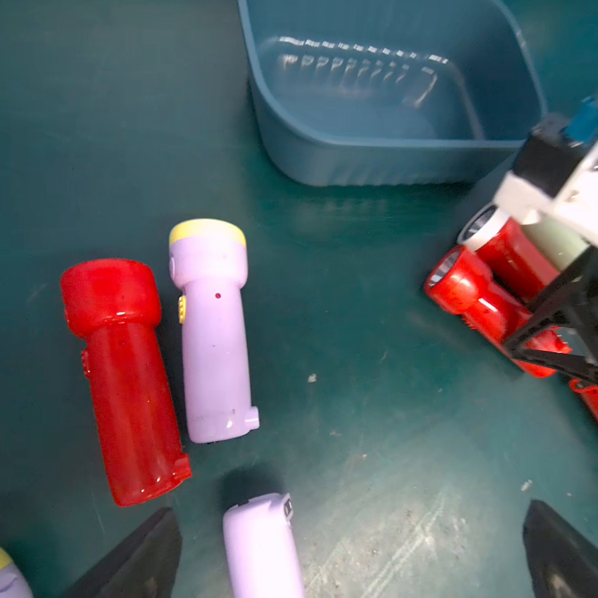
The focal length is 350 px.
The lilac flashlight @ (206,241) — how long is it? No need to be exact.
5 inches
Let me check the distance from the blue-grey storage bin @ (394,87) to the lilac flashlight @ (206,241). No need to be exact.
9 inches
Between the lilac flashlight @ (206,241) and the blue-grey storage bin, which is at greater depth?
the blue-grey storage bin
